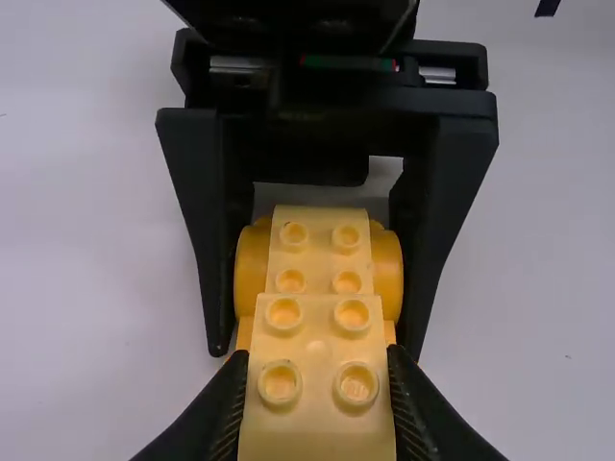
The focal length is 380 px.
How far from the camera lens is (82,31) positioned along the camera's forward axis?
0.846ft

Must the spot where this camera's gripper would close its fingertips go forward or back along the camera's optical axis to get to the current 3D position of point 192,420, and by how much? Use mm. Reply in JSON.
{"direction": "back", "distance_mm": 34}

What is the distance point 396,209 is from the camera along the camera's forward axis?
0.159 m

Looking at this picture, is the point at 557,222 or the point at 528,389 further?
the point at 557,222

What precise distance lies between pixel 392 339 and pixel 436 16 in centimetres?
27.6

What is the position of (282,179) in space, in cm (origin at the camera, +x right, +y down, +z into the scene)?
(-1.5, -2.5, 17.1)

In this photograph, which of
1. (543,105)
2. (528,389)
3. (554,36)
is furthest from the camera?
(554,36)

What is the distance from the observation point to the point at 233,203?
0.127 meters

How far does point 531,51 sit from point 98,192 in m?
0.296

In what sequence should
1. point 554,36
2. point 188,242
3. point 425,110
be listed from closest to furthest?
point 425,110 → point 188,242 → point 554,36

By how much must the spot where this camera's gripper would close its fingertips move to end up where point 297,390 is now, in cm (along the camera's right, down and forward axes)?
(-0.4, 0.0, -1.3)

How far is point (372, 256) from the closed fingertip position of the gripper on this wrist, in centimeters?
4.0

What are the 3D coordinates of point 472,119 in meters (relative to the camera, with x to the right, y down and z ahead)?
(0.046, -0.034, 0.109)

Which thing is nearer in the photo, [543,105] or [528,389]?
[528,389]

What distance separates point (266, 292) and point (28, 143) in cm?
17.5

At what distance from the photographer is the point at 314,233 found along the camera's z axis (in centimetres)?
11.7

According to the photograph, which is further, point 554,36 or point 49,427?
point 554,36

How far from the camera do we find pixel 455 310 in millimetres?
150

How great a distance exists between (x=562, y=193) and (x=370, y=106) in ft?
0.449

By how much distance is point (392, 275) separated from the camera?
11.8 cm

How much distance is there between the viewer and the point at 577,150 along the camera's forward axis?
0.209 m

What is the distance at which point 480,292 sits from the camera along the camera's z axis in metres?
0.156

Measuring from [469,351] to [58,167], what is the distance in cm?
20.7

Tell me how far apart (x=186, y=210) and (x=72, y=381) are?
0.247ft

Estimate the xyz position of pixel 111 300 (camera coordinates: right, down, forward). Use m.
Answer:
(-0.080, 0.026, 0.147)

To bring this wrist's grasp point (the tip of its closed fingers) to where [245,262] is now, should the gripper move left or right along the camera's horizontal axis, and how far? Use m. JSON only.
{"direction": "left", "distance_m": 0.023}

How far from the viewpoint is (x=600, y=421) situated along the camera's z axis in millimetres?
129
